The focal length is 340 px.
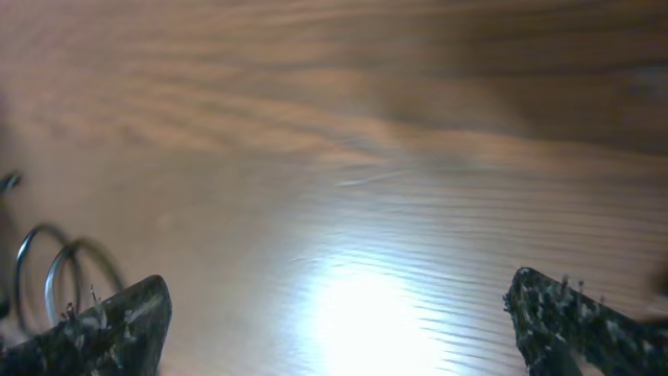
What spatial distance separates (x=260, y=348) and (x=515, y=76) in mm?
221

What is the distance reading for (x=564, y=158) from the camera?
15.6 cm

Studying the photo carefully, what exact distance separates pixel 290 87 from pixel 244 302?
144 mm

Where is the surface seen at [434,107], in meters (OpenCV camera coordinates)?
(0.054, -0.041, 0.175)

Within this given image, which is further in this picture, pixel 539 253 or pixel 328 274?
pixel 328 274

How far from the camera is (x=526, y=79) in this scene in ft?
0.52

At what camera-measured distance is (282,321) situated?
0.719ft

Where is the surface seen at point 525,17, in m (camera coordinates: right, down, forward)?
(0.091, -0.079, 0.158)

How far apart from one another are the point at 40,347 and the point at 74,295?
0.30 m

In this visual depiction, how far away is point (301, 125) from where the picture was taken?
0.20m

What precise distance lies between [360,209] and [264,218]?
2.54 inches

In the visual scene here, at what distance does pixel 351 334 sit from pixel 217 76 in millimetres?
184

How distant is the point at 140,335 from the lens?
0.264 ft

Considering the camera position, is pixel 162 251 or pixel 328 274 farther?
pixel 162 251

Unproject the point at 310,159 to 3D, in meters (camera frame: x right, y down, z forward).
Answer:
(-0.012, -0.016, 0.203)

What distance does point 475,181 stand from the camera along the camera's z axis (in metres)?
0.17

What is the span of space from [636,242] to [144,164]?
0.973 ft

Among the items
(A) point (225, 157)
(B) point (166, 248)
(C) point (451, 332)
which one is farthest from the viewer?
(B) point (166, 248)

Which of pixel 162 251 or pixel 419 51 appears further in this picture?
pixel 162 251

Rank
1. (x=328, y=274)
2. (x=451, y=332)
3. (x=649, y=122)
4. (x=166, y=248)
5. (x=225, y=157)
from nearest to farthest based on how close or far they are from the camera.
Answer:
(x=649, y=122)
(x=451, y=332)
(x=328, y=274)
(x=225, y=157)
(x=166, y=248)

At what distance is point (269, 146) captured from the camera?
8.36 inches

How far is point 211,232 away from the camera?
234 mm

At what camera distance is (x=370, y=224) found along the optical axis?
0.632ft
